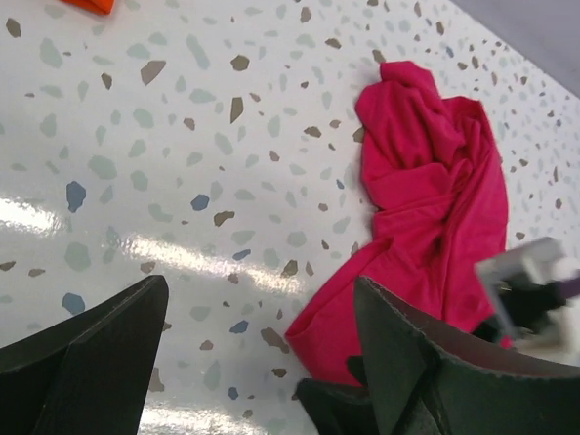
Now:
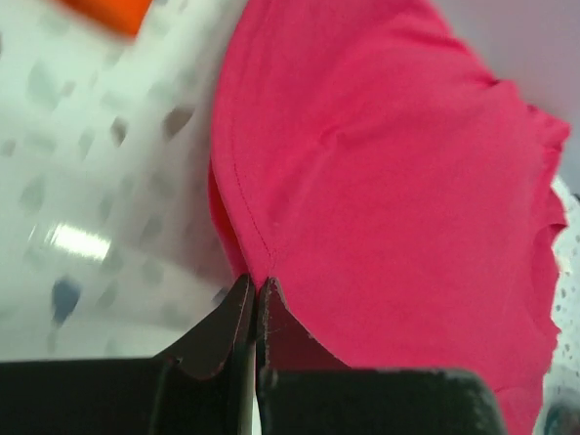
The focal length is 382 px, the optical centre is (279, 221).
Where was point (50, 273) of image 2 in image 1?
[64, 179]
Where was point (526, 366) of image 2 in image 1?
hidden
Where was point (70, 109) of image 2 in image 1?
[70, 68]
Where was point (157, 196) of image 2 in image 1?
[140, 126]
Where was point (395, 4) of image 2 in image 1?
out of view
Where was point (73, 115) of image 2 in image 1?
[72, 72]
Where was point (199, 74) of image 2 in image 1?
[167, 35]
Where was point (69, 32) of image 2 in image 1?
[64, 15]
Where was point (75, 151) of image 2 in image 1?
[76, 96]
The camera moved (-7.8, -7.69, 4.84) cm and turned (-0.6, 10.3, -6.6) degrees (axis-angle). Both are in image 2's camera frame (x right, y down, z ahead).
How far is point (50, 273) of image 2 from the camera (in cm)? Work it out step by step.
Match in image 1: (64, 179)
Lens distortion: small
Without the rotation = (64, 179) rotated by (0.6, -10.3, 6.6) degrees = (-30, 137)
Disparity in y = 137 − 273 = -136 px
Pixels from centre = 137 − 221 = -84 px
Depth = (focal length × move down − pixels from centre × move ahead) / disparity = (382 × (-7.69) − (-84) × 4.84) / (-136) = (-2937.58 − (-406.56)) / (-136) = -2531.02 / (-136) = 18.6 cm
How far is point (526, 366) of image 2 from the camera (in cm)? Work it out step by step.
Match in image 1: hidden, so can't triangulate
Depth by eye ≈ 45.0 cm
